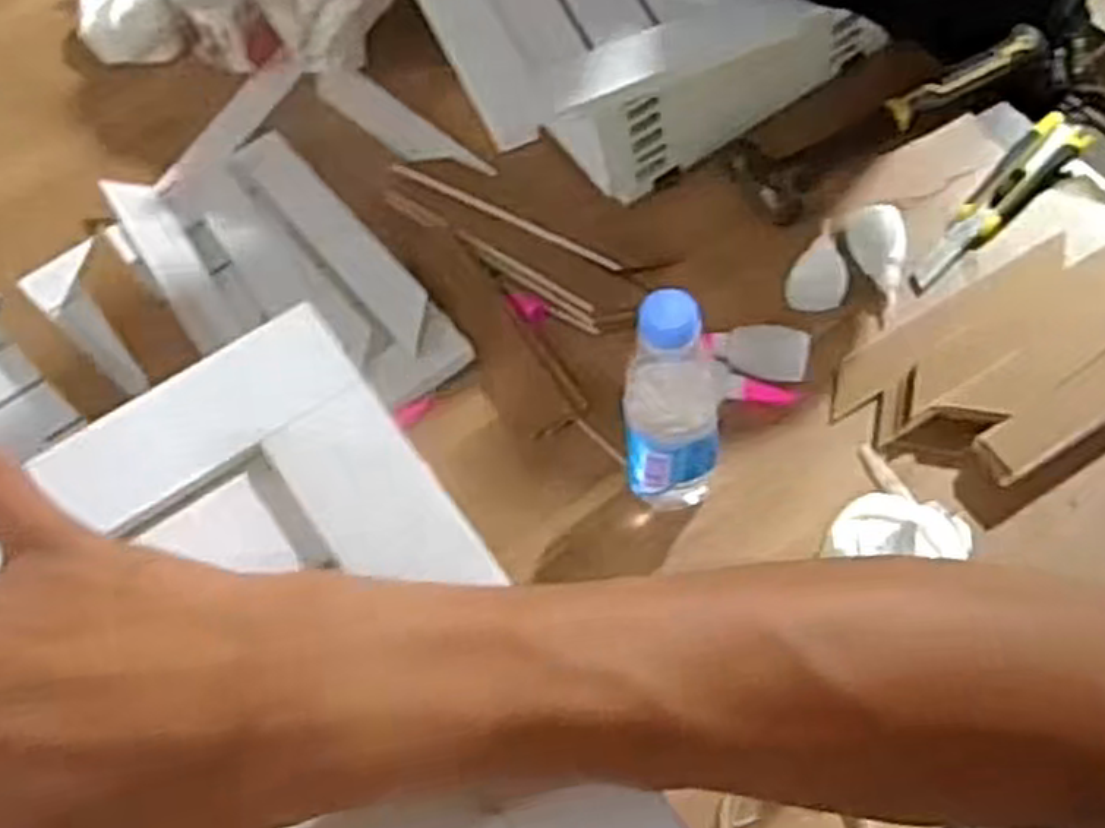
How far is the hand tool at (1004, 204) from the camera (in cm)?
84.2
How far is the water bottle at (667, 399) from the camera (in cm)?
67.9
